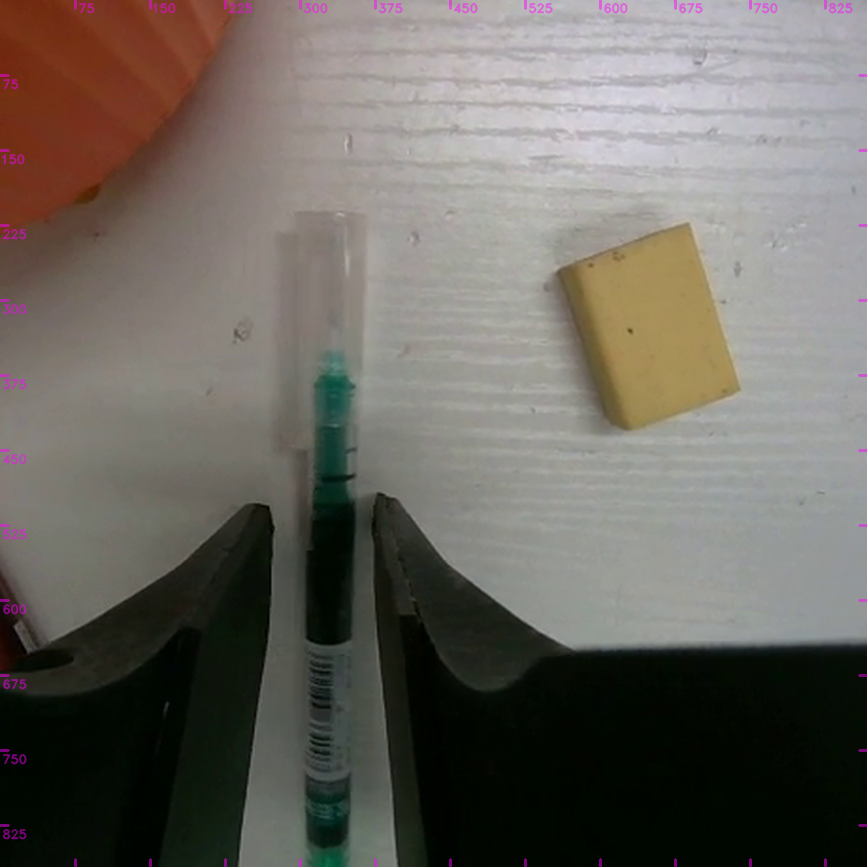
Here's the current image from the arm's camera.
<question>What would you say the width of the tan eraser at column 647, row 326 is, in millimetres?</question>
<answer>24</answer>
